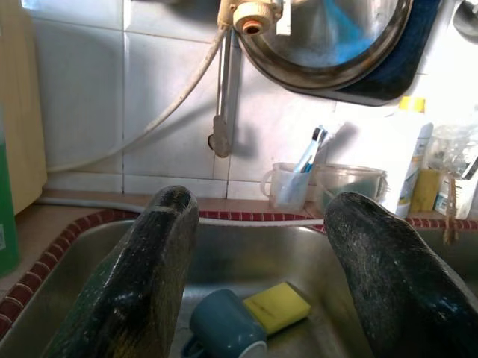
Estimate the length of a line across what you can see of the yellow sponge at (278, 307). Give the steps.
Real size ≈ 6.9 cm
Opposite edges: (269, 288), (287, 325)
Size in pixels = √((287 - 269)² + (325 - 288)²) = 41 px
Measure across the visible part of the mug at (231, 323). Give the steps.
Real size ≈ 9.9 cm
Opposite edges: (190, 323), (259, 323)
Size in pixels = 259 - 190 = 69 px
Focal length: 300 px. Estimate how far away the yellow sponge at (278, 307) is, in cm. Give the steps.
Distance = focal length × real size / size in pixels = 300 × 6.9 / 41 = 50.5 cm
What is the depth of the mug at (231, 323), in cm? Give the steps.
Distance = focal length × real size / size in pixels = 300 × 9.9 / 69 = 43.0 cm
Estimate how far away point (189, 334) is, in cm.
43.8
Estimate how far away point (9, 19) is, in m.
0.354
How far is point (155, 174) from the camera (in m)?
0.541
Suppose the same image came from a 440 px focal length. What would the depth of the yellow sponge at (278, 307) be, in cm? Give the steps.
Distance = focal length × real size / size in pixels = 440 × 6.9 / 41 = 74.0 cm
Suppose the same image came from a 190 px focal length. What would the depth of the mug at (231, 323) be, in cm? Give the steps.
Distance = focal length × real size / size in pixels = 190 × 9.9 / 69 = 27.3 cm
